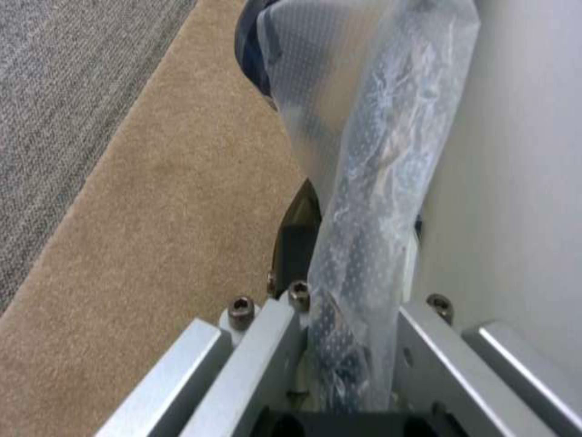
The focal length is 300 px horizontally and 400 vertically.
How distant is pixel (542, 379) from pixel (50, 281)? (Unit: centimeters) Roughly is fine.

42 cm.

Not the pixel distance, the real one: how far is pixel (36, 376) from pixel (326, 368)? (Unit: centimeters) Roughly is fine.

35 cm.

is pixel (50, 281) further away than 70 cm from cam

No.

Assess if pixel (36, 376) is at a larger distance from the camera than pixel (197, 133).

No.

